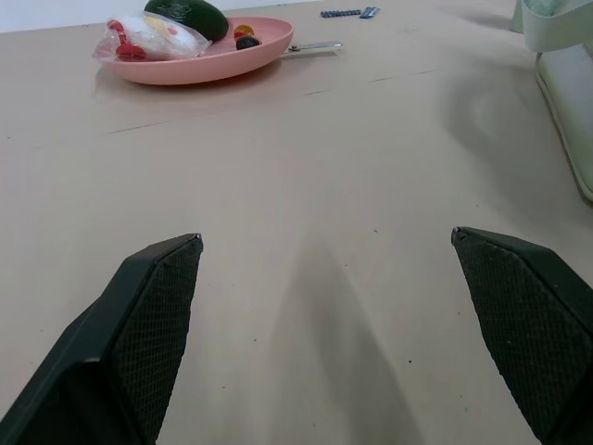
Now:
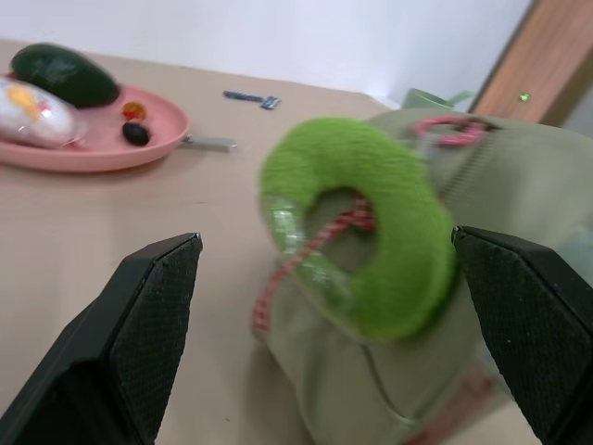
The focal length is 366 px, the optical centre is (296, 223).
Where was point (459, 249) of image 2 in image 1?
on the gripper
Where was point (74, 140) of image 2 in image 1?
[199, 53]
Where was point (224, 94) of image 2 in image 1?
[322, 14]
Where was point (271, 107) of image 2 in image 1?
[370, 15]
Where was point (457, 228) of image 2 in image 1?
on the gripper
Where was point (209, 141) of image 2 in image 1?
[315, 47]
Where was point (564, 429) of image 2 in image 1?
on the gripper
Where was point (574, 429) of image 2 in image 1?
on the gripper
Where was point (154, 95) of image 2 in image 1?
[257, 16]
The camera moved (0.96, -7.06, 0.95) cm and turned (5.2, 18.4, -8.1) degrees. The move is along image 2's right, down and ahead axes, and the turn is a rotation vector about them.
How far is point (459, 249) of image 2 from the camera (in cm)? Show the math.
Same point in image 1: it moves with the camera, so can't triangulate
Estimated depth ≈ 10.0 cm
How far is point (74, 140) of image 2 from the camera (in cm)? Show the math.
Same point in image 1: (199, 53)
Lens distortion: small
Without the rotation = (199, 53) rotated by (-5.2, -18.4, 8.1) degrees = (91, 50)
Disparity in y = 50 - 140 = -90 px
Pixels from centre = 50 - 223 = -173 px
Depth = (focal length * move down - pixels from centre * move ahead) / disparity = (366 * (-7.06) - (-173) * 0.95) / (-90) = (-2583.96 - (-164.35)) / (-90) = -2419.61 / (-90) = 26.9 cm
